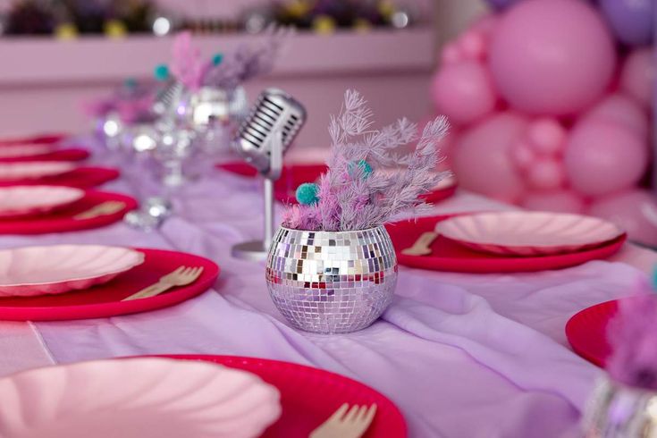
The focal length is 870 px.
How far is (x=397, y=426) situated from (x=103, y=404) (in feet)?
0.63

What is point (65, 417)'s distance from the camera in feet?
1.79

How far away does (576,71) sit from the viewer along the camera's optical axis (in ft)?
9.52

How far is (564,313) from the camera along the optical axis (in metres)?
0.83

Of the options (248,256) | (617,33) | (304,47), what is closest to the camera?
(248,256)

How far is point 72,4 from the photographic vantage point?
15.8 feet

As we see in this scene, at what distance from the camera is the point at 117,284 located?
93cm

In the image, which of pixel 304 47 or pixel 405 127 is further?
pixel 304 47

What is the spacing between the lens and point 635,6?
282cm

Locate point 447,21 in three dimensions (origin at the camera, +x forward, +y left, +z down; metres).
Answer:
(5.40, -0.74, -1.23)

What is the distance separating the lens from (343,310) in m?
0.76

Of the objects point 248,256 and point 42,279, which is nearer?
point 42,279

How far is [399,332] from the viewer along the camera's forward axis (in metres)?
0.78

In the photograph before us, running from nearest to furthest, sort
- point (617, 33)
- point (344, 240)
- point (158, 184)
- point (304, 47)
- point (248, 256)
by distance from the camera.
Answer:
1. point (344, 240)
2. point (248, 256)
3. point (158, 184)
4. point (617, 33)
5. point (304, 47)

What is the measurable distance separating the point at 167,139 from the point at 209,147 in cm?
14

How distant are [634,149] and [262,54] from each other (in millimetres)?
1523

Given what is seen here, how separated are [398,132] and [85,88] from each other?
4.52 m

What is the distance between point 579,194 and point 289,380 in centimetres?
254

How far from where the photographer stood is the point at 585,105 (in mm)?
3025

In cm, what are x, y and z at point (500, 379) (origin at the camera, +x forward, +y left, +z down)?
(65, -13, 12)

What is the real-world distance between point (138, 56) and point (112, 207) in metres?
3.53

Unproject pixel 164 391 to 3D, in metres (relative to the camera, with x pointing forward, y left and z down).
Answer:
(0.58, 0.11, 0.11)

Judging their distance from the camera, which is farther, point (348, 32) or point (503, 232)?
point (348, 32)
